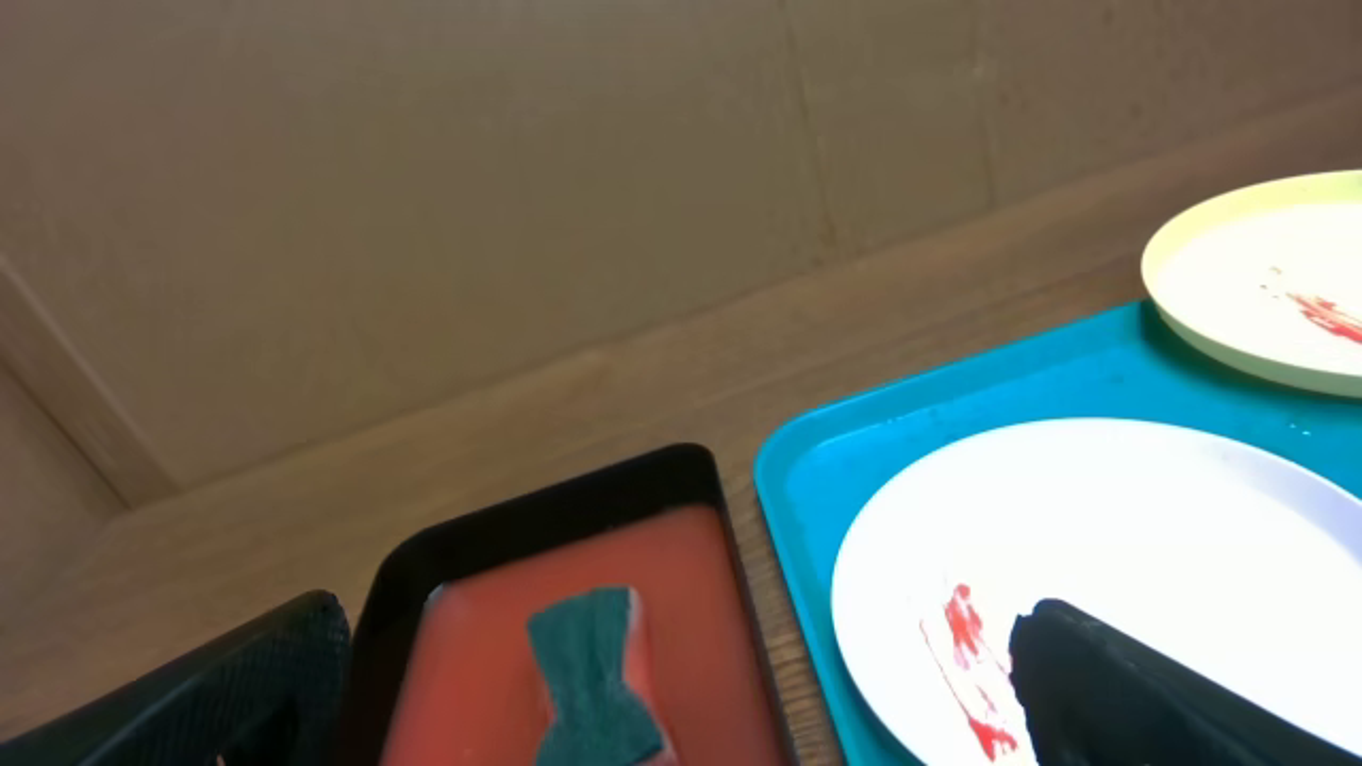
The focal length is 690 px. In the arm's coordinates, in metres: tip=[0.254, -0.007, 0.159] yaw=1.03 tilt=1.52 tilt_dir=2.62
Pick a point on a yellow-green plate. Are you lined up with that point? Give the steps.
Yellow-green plate: pixel (1250, 267)
Going straight down, the gripper lands: below the image
Gap right in the image ≈ 0.283 m
Gap up in the image ≈ 0.295 m
Image right, in the arm's axes = (cos(yaw), sin(yaw)) = (cos(1.03), sin(1.03)) = (0.515, 0.857)
Image up, in the arm's axes = (-sin(yaw), cos(yaw)) = (-0.857, 0.515)
Move = gap right × image right + gap up × image up = 0.283 × (0.515, 0.857) + 0.295 × (-0.857, 0.515) = (-0.107, 0.394) m
Goal = tip + move = (0.254, -0.007) + (-0.107, 0.394) = (0.147, 0.387) m
Distance to move = √((-0.107)² + 0.394²) = 0.408 m
Lined up (within 0.02 m)? 0.408 ≥ 0.02, so no
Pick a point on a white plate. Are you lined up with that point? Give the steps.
White plate: pixel (1128, 518)
Going straight down, the gripper lands: below the image
Gap right in the image ≈ 0.142 m
Gap up in the image ≈ 0.153 m
Image right, in the arm's axes = (cos(yaw), sin(yaw)) = (cos(1.03), sin(1.03)) = (0.515, 0.857)
Image up, in the arm's axes = (-sin(yaw), cos(yaw)) = (-0.857, 0.515)
Move = gap right × image right + gap up × image up = 0.142 × (0.515, 0.857) + 0.153 × (-0.857, 0.515) = (-0.058, 0.200) m
Goal = tip + move = (0.254, -0.007) + (-0.058, 0.200) = (0.196, 0.193) m
Distance to move = √((-0.058)² + 0.200²) = 0.208 m
Lined up (within 0.02 m)? 0.208 ≥ 0.02, so no
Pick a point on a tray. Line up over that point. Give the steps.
Tray: pixel (1109, 364)
Going straight down, the gripper lands: below the image
Gap right in the image ≈ 0.191 m
Gap up in the image ≈ 0.264 m
Image right, in the arm's axes = (cos(yaw), sin(yaw)) = (cos(1.03), sin(1.03)) = (0.515, 0.857)
Image up, in the arm's axes = (-sin(yaw), cos(yaw)) = (-0.857, 0.515)
Move = gap right × image right + gap up × image up = 0.191 × (0.515, 0.857) + 0.264 × (-0.857, 0.515) = (-0.128, 0.300) m
Goal = tip + move = (0.254, -0.007) + (-0.128, 0.300) = (0.126, 0.293) m
Distance to move = √((-0.128)² + 0.300²) = 0.326 m
Lined up already (within 0.02 m)? 0.326 ≥ 0.02, so no
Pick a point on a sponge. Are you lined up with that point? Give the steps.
Sponge: pixel (588, 645)
Going straight down, the gripper lands: below the image
Gap right in the image ≈ -0.086 m
Gap up in the image ≈ 0.132 m
Image right, in the arm's axes = (cos(yaw), sin(yaw)) = (cos(1.03), sin(1.03)) = (0.515, 0.857)
Image up, in the arm's axes = (-sin(yaw), cos(yaw)) = (-0.857, 0.515)
Move = gap right × image right + gap up × image up = -0.086 × (0.515, 0.857) + 0.132 × (-0.857, 0.515) = (-0.157, -0.006) m
Goal = tip + move = (0.254, -0.007) + (-0.157, -0.006) = (0.097, -0.013) m
Distance to move = √((-0.157)² + (-0.006)²) = 0.157 m
Lined up (within 0.02 m)? 0.157 ≥ 0.02, so no
